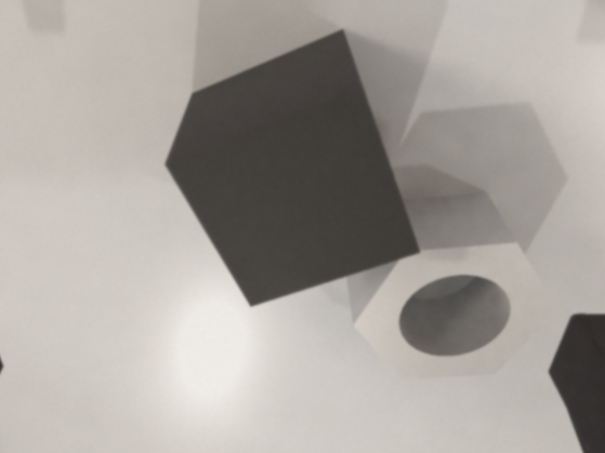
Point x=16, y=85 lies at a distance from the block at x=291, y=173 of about 6.5 cm.
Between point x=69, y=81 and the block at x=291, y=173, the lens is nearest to the block at x=291, y=173.
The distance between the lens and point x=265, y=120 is 8.7 cm.
